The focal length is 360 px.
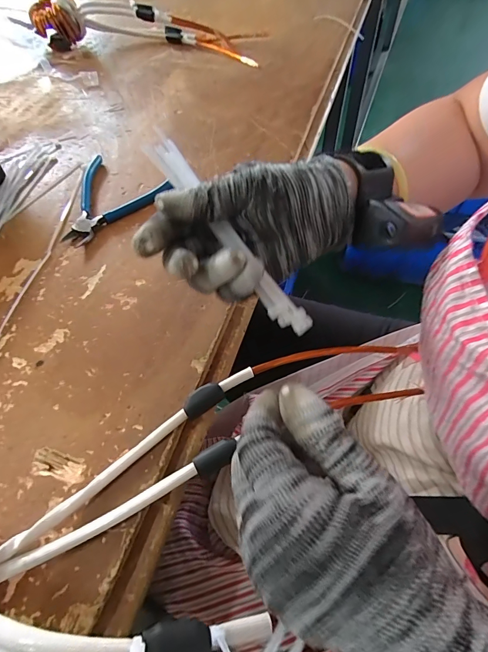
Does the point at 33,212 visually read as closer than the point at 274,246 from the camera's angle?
No

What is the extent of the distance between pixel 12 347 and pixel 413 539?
12.75 inches

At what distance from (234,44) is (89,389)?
619 mm

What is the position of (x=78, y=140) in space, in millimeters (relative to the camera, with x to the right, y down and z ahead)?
(-229, -256, 475)

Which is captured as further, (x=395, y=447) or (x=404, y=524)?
(x=395, y=447)

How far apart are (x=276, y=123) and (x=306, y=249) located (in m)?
0.321

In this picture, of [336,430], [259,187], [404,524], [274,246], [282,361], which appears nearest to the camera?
[404,524]

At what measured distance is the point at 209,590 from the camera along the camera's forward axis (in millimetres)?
348

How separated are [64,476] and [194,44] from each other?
0.698 metres

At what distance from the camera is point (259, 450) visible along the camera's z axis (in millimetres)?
169

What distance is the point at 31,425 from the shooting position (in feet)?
0.899

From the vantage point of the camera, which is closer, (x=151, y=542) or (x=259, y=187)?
(x=259, y=187)

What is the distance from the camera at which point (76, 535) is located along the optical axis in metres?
0.229

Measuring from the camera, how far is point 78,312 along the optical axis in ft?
1.076

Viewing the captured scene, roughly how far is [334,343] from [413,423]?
18.7cm

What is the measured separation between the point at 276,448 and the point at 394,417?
194 mm

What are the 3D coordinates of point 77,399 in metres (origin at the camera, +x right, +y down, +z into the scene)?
(-0.132, 0.058, 0.284)

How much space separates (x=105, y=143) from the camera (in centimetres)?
46.5

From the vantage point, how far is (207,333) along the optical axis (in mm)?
311

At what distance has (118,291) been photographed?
0.339 m

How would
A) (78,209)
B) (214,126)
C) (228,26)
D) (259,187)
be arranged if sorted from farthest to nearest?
(228,26)
(214,126)
(78,209)
(259,187)

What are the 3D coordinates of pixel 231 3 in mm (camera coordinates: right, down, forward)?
(-28, -674, 713)

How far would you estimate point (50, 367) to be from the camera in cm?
30.0
